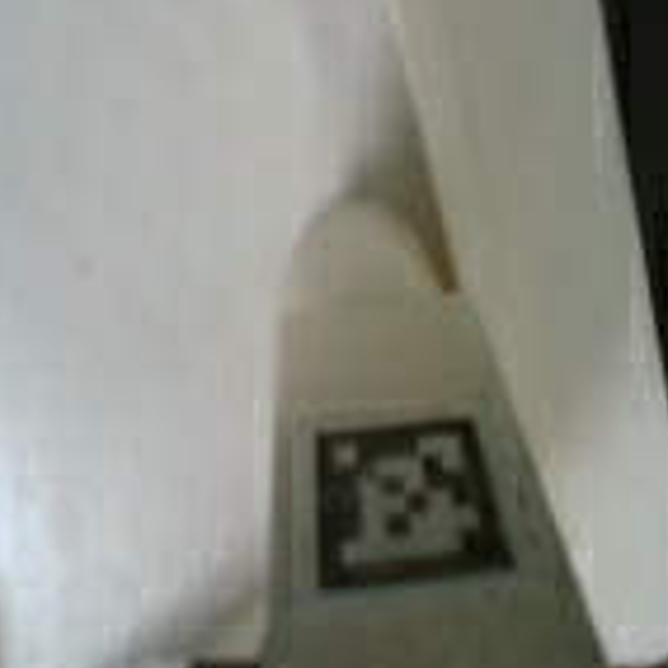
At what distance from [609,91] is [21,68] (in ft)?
0.31

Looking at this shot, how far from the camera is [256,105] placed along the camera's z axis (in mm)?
131

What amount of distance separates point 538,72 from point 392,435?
4.1cm

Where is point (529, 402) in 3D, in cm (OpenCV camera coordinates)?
(3.2, 0.6, 11.8)

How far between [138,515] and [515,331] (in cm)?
7.6

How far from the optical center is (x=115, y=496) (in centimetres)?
14.5

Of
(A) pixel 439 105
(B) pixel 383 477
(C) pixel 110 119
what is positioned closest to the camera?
(B) pixel 383 477

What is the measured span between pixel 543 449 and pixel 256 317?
0.177ft

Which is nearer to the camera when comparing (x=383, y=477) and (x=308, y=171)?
(x=383, y=477)

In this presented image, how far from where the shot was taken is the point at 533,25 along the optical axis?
0.11 metres

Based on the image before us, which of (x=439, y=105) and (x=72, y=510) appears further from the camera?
(x=72, y=510)

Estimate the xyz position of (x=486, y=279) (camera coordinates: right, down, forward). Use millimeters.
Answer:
(24, -5, 114)

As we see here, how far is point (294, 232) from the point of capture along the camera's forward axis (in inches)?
5.38

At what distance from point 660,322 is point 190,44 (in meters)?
0.10

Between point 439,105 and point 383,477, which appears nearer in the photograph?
point 383,477

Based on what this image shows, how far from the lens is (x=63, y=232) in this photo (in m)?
0.13

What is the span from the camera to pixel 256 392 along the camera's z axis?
0.467 ft

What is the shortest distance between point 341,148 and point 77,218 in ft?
0.15

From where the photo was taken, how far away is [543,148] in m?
0.11

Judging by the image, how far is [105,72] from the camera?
0.13 metres

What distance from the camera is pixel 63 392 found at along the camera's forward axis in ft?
0.46

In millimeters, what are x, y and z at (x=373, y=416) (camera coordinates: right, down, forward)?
(5, 6, 91)

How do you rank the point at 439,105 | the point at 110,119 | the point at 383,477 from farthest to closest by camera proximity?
1. the point at 110,119
2. the point at 439,105
3. the point at 383,477
